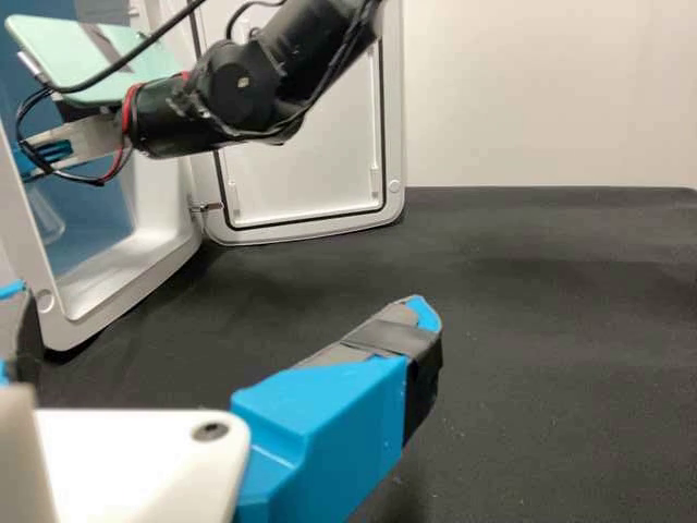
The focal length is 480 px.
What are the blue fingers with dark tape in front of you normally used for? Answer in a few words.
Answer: Gripping and holding objects
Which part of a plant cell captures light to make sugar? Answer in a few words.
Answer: The chloroplast
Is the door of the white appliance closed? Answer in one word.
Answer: No
What distance separates the white incubator at [97, 294] from the camera, in cm?
Answer: 46.8
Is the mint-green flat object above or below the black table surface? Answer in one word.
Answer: Above
